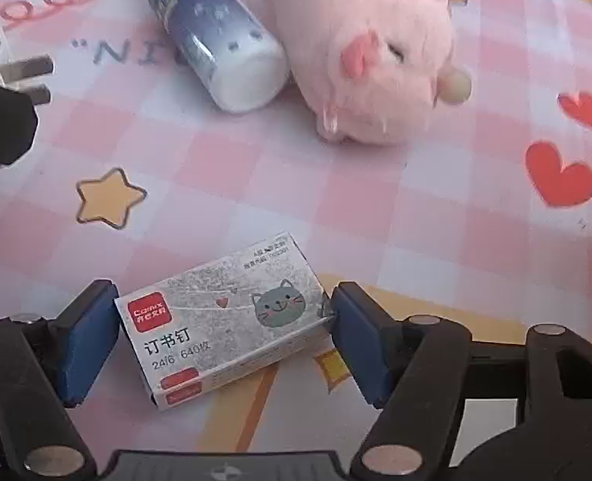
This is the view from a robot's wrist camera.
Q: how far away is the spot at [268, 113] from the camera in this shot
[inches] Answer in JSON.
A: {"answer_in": 8.6}
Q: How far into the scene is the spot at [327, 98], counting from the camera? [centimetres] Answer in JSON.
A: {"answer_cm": 18.8}
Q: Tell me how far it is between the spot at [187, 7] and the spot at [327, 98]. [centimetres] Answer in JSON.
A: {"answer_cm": 6.9}
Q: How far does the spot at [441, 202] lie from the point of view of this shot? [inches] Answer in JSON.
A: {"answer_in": 8.1}
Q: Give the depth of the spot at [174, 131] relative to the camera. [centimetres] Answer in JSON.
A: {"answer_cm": 21.1}
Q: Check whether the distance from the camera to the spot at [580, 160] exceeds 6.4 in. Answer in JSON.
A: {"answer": true}
